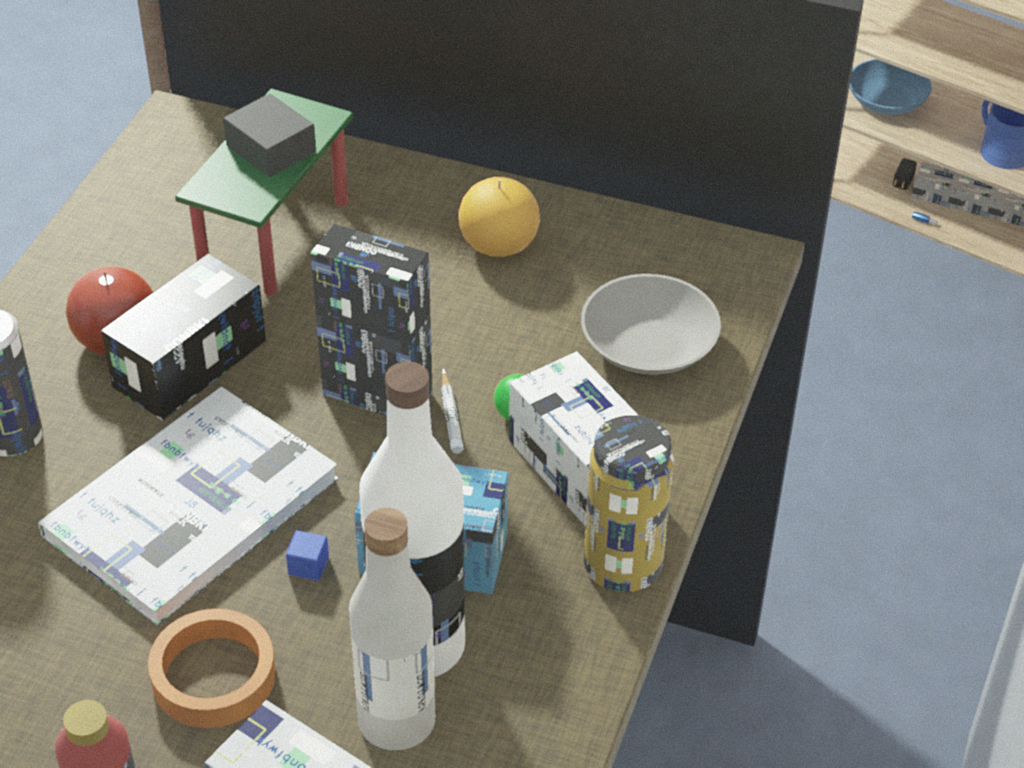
(1) Which has the larger distance to the camera, the bottle @ (392, 639) or the book @ (188, 504)? Reply in plain English.
Solution: Between the bottle @ (392, 639) and the book @ (188, 504), the one lying at greater depth is the book.
(2) Figure out whether the bowl @ (650, 323) or point (914, 50) is nearer the camera. Reply in plain English.
Solution: Point (914, 50) and the bowl @ (650, 323) differ in depth, and the closer of them is the bowl @ (650, 323).
(3) Report the depth value at the box @ (369, 313). Use m. Reply in plain English.
Solution: The box @ (369, 313) lies at roughly 1.63 m from the camera.
(4) Give me the depth of point (855, 277). Use m. Reply in plain English.
Solution: The distance between the lens and point (855, 277) is 2.91 m.
